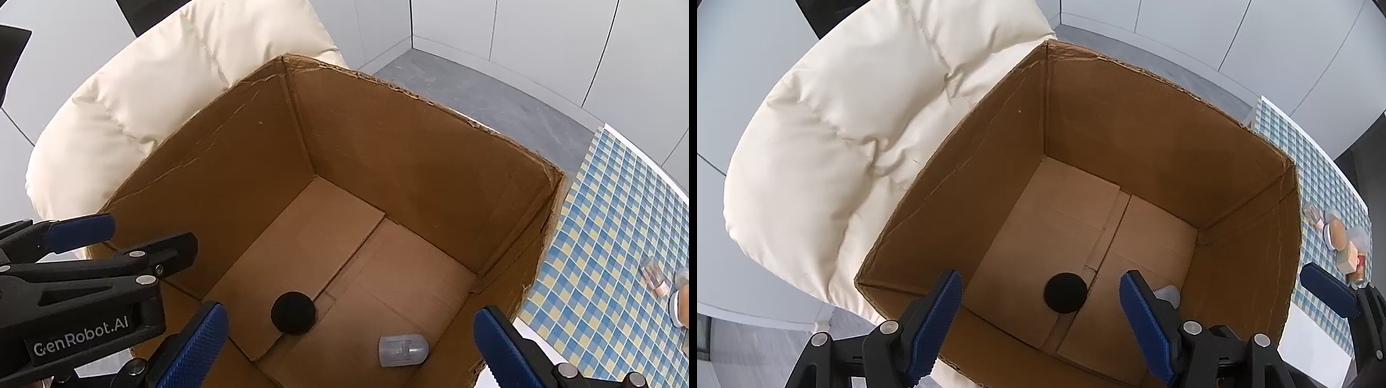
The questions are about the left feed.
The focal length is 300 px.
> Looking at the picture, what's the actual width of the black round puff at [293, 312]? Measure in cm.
5.5 cm.
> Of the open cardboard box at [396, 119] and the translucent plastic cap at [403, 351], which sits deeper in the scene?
The translucent plastic cap.
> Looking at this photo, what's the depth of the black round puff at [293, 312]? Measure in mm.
336 mm.
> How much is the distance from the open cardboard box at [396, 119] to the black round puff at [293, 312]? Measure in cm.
24.2 cm.
